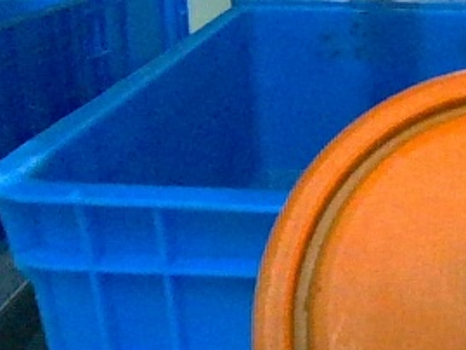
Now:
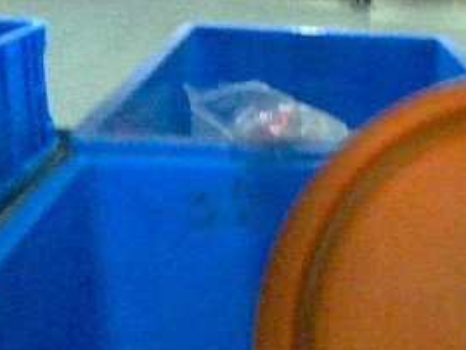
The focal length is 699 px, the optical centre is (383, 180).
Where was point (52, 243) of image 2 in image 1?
[230, 51]
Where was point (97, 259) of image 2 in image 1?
[254, 82]
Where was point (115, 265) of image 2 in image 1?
[265, 89]
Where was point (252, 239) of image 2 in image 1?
[365, 70]
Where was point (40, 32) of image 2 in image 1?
out of view
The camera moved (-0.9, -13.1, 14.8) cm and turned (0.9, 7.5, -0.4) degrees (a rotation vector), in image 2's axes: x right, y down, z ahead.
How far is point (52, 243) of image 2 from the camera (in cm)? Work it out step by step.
Same point in image 1: (230, 51)
Lens distortion: small
With the camera's turn undone = (230, 51) rotated by (-0.9, -7.5, 0.4) degrees = (132, 56)
Disparity in y = 56 - 243 = -187 px
Pixels from centre = 56 - 180 = -124 px
Depth = (focal length * move down - pixels from centre * move ahead) / disparity = (699 * (-13.1) - (-124) * 14.8) / (-187) = (-9156.9 - (-1835.2)) / (-187) = -7321.7 / (-187) = 39.2 cm
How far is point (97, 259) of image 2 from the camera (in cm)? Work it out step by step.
Same point in image 1: (254, 82)
Lens distortion: small
With the camera's turn undone = (254, 82) rotated by (-0.9, -7.5, 0.4) degrees = (158, 89)
Disparity in y = 89 - 259 = -170 px
Pixels from centre = 89 - 180 = -91 px
Depth = (focal length * move down - pixels from centre * move ahead) / disparity = (699 * (-13.1) - (-91) * 14.8) / (-170) = (-9156.9 - (-1346.8)) / (-170) = -7810.1 / (-170) = 45.9 cm
